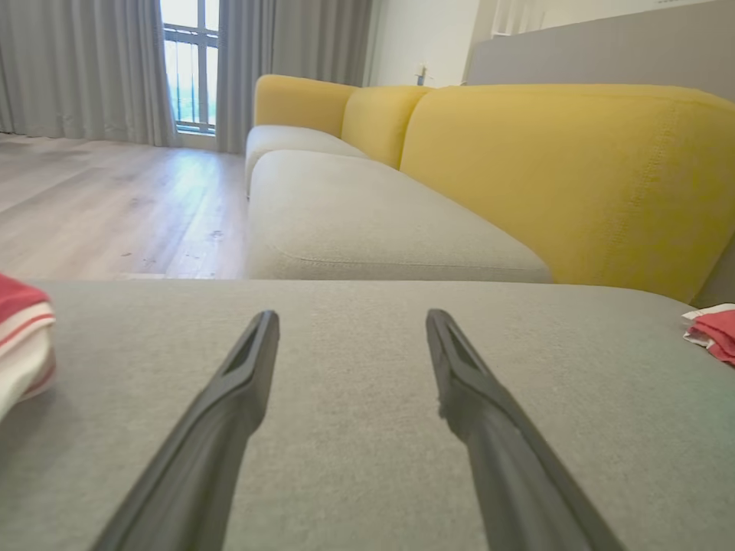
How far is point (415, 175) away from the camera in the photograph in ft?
4.922

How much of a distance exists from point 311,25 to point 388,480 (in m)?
3.775

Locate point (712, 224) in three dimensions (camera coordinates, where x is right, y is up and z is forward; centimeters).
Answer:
(64.0, 9.5, 70.3)

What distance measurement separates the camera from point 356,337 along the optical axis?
30.7cm

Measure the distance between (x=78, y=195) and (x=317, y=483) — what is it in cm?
211.2

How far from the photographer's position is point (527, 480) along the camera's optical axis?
0.200ft

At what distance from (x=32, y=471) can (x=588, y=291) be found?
1.967 ft

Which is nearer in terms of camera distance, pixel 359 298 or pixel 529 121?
pixel 359 298

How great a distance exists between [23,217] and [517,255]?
1.775 metres

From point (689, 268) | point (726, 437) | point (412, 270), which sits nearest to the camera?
point (726, 437)

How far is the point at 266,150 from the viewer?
1.675m

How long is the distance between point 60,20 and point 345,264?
3.676m

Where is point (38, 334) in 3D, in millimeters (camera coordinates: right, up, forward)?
(-171, -30, 181)

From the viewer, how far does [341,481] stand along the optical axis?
0.611 feet

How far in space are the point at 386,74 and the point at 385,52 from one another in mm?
179

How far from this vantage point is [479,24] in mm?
1702

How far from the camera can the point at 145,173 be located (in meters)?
2.299

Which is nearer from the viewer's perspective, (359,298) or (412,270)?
(359,298)

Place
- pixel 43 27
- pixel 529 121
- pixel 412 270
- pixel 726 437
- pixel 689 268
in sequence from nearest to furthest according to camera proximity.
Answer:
pixel 726 437, pixel 412 270, pixel 689 268, pixel 529 121, pixel 43 27

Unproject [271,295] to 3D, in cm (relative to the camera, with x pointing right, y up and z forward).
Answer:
(-9.5, -2.0, 36.4)

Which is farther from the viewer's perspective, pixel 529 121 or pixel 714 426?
pixel 529 121

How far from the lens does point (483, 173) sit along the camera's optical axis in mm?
1055

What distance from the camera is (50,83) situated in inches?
111.38
